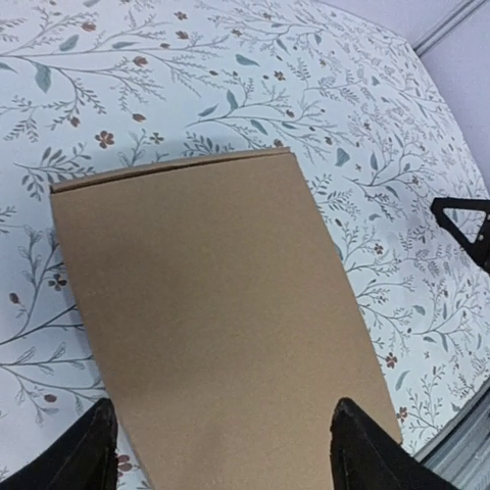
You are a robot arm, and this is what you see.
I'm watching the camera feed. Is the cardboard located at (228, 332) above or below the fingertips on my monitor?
The cardboard located at (228, 332) appears above the fingertips in the image.
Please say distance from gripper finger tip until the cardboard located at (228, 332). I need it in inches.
About 4.2 inches from the cardboard located at (228, 332).
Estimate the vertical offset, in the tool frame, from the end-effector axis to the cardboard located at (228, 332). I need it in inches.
Move the gripper 1.8 inches down.
